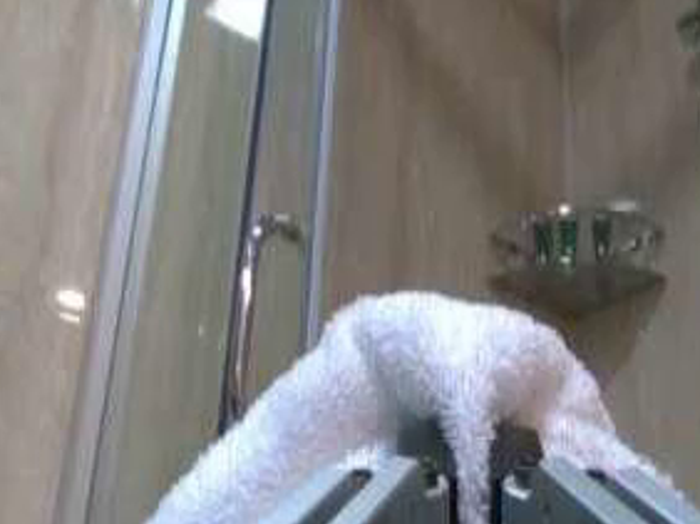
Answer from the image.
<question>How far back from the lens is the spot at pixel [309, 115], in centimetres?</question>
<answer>70.2 centimetres, roughly.</answer>
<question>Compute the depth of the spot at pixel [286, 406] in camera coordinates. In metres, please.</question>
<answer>0.220 metres or so.</answer>
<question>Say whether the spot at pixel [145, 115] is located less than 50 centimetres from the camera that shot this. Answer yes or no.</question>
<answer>No.</answer>
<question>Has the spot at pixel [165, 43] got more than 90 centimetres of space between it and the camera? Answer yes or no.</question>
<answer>Yes.</answer>
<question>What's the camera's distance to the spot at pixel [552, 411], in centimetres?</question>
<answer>It's roughly 21.0 centimetres from the lens.</answer>
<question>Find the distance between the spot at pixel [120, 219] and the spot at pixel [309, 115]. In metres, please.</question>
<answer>It comes to 0.421 metres.</answer>
